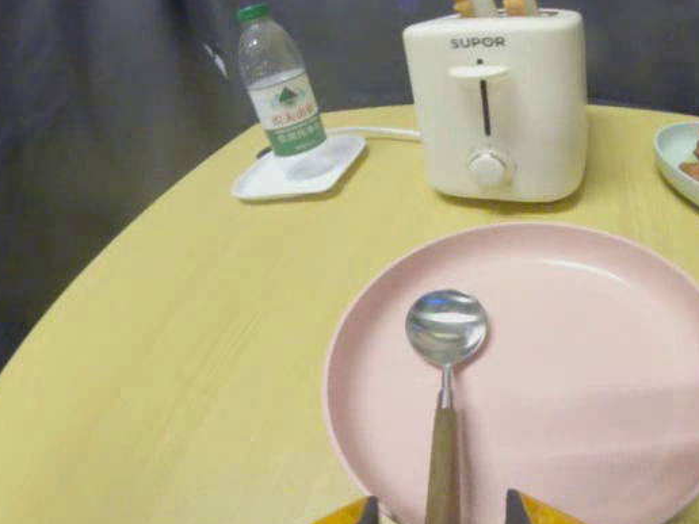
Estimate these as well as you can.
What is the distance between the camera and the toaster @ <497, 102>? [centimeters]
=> 27.7
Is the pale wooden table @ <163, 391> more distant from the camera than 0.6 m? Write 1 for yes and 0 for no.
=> 0
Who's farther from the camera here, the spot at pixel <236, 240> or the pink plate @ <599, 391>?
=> spot at pixel <236, 240>
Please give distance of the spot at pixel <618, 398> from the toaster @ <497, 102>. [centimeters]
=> 23.0
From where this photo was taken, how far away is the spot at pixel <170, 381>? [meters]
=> 0.280
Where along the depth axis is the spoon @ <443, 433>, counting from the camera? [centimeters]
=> 16.4
